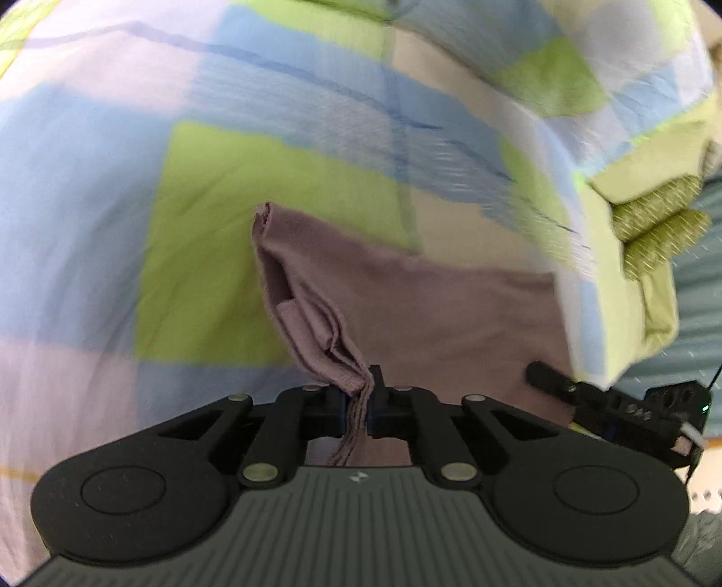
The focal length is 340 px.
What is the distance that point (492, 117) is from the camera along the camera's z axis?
35.2cm

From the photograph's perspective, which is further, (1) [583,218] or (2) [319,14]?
(1) [583,218]

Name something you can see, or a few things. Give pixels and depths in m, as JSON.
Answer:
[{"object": "garment", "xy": [429, 307], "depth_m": 0.199}]

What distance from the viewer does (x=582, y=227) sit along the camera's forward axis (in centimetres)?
48.9

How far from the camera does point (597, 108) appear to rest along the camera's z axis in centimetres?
36.0

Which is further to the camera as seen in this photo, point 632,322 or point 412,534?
point 632,322

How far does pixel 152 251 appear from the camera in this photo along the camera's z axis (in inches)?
5.34

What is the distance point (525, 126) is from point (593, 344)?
354 mm

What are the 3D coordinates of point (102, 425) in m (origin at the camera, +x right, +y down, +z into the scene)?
(-0.113, 0.058, 0.107)

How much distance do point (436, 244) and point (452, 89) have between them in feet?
0.665

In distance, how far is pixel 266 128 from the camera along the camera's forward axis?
18.1 cm

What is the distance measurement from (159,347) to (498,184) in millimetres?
335

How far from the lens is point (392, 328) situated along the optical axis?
0.184 m

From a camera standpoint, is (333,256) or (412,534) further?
(333,256)

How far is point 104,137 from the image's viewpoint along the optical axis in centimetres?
12.3

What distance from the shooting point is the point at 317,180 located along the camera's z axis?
0.643ft

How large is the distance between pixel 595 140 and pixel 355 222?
52.1cm

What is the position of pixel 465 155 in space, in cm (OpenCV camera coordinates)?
(10.1, -13.4, 29.4)
